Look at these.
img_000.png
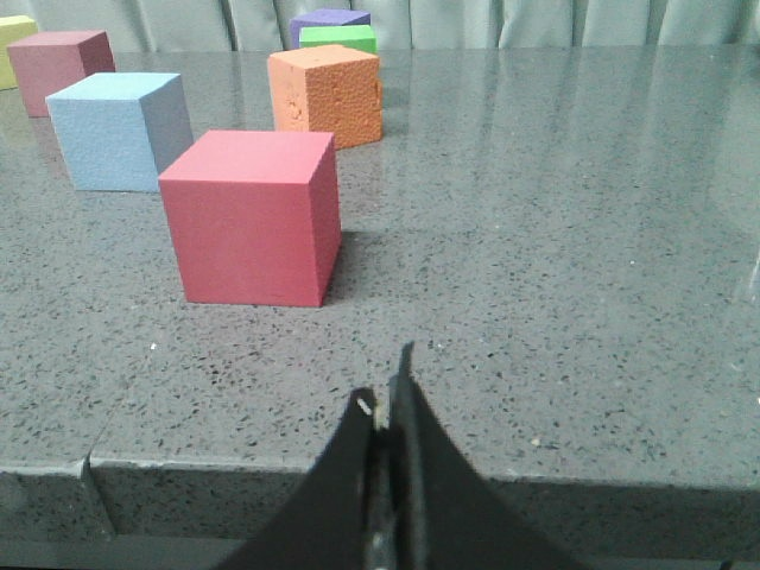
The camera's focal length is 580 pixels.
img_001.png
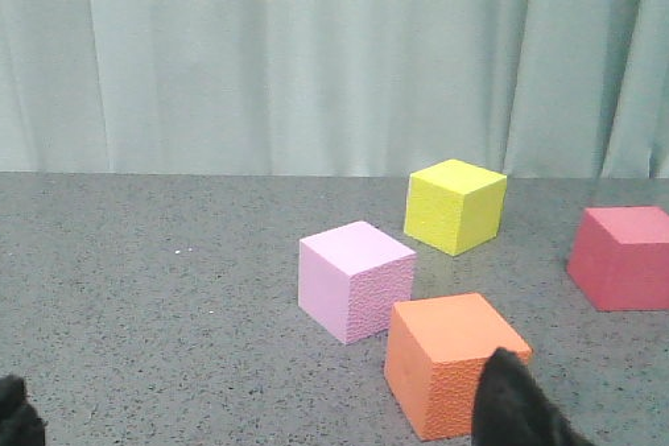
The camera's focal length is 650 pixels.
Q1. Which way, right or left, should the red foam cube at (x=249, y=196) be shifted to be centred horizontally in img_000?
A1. Right

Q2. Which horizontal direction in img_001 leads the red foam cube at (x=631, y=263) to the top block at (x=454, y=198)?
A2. Left

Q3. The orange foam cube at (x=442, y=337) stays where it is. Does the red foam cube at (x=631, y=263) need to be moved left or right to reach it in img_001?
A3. Left

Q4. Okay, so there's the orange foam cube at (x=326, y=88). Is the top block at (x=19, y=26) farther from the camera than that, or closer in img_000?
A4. Farther

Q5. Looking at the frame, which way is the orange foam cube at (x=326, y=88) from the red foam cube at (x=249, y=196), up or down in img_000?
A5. Up

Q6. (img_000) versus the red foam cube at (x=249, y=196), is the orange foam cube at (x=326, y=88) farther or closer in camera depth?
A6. Farther

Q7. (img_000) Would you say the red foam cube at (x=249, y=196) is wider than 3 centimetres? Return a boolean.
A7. True

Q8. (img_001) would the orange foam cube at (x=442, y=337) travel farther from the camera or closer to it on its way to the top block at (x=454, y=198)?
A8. Farther

